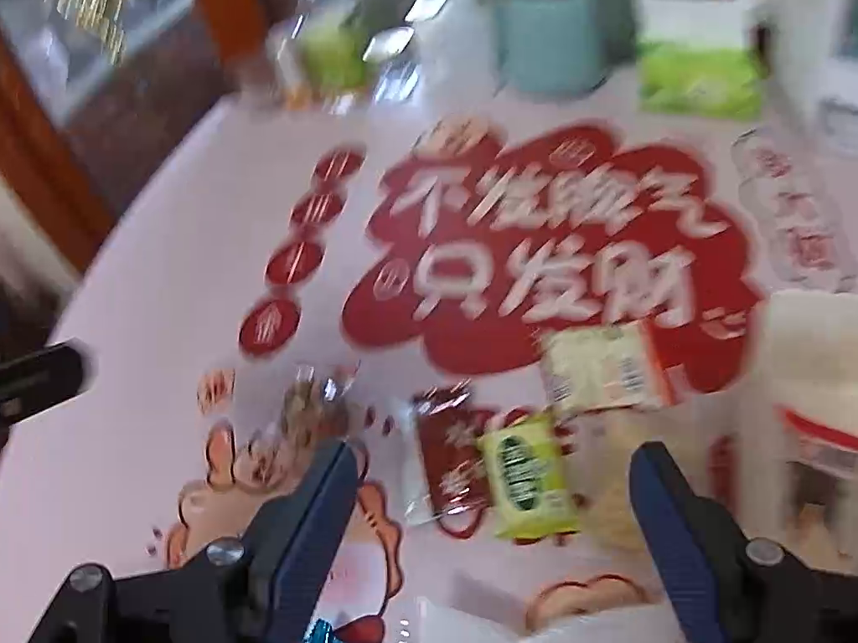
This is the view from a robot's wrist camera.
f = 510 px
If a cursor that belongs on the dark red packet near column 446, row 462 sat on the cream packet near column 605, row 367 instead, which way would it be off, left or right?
right
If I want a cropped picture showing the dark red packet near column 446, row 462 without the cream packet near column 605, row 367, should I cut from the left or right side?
right
